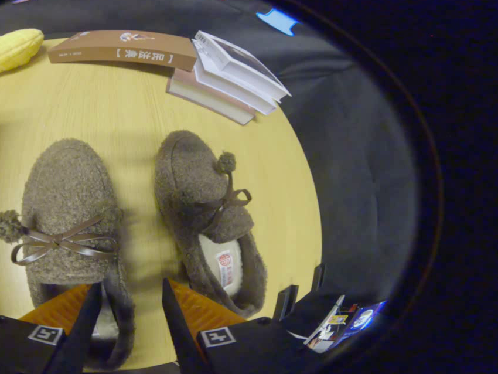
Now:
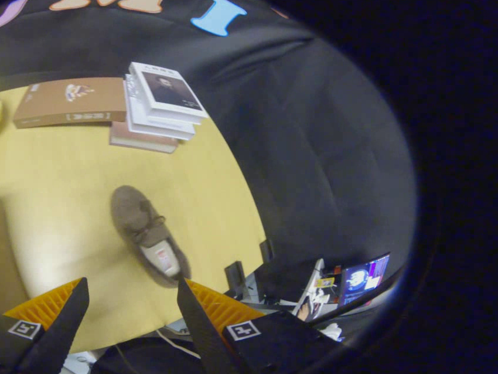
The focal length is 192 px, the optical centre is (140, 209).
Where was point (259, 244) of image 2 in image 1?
[315, 268]
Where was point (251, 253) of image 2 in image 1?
[305, 277]
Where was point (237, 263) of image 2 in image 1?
[292, 288]
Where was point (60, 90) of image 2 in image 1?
[114, 35]
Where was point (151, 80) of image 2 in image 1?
[223, 46]
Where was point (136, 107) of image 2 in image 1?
[206, 60]
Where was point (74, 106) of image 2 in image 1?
[129, 44]
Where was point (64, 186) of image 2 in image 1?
[89, 125]
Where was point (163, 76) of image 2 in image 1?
[235, 48]
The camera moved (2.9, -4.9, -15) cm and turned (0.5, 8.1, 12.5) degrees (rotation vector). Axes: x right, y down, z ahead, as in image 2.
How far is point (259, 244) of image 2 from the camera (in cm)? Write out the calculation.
Match in image 1: (315, 268)
Lens distortion: too large to triangulate
Estimated depth ≈ 48.1 cm
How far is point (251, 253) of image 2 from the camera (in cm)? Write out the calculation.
Match in image 1: (305, 277)
Lens distortion: too large to triangulate
Estimated depth ≈ 46.1 cm
